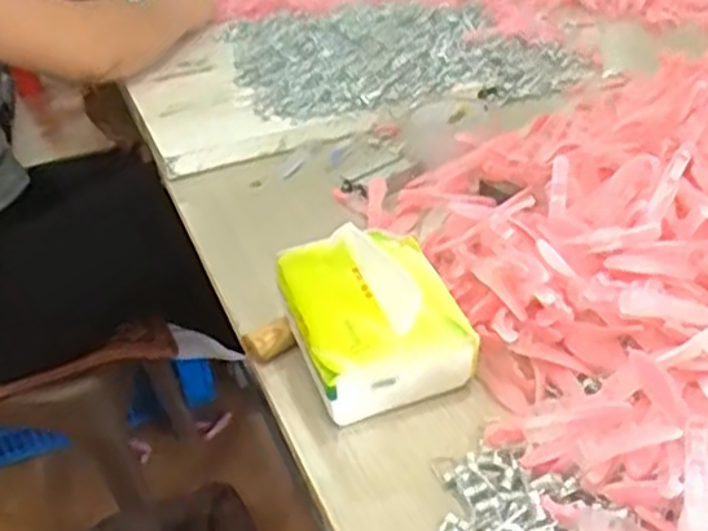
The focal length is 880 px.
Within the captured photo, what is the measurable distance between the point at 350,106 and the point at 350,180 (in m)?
0.185

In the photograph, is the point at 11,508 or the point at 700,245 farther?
the point at 11,508

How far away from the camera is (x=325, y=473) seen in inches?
19.35

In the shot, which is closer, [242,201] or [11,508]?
[242,201]

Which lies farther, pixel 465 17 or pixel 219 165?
pixel 465 17

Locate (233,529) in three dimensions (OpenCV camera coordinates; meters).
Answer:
(-0.132, 0.290, 0.972)

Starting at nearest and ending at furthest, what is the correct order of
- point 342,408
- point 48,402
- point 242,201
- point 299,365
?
point 342,408
point 299,365
point 242,201
point 48,402

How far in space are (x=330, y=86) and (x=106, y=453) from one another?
561 mm

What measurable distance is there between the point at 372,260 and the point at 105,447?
0.729 metres

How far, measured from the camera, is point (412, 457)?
492mm

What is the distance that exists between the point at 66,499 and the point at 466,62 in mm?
1008

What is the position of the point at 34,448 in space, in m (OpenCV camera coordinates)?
(-0.550, 0.315, 1.531)

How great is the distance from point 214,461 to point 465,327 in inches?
47.02

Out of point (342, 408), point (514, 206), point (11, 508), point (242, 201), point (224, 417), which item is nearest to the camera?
point (342, 408)

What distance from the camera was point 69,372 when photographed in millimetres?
1097

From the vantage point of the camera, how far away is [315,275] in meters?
0.551

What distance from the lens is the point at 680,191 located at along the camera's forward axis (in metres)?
0.568

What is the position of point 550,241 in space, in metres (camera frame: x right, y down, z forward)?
(0.136, -0.017, 0.603)

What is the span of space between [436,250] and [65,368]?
0.638 m

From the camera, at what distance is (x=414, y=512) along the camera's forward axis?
459 millimetres

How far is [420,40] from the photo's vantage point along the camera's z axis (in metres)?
1.107

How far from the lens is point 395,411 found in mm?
524

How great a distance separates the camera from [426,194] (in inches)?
30.42
